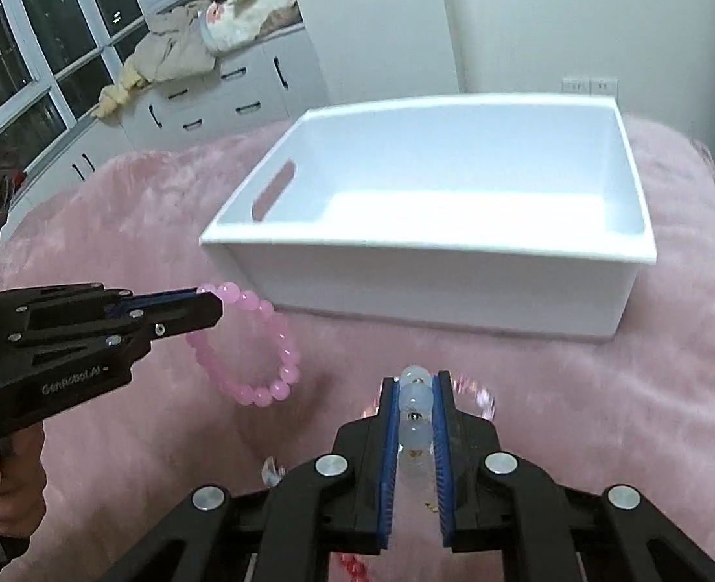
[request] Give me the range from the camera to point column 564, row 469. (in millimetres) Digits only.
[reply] 185
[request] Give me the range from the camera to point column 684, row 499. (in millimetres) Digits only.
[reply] 135
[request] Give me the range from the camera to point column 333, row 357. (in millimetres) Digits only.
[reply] 298
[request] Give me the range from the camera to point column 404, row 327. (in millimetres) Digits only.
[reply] 292
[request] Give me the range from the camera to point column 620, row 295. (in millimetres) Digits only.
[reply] 189
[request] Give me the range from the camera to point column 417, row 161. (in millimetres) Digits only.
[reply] 358
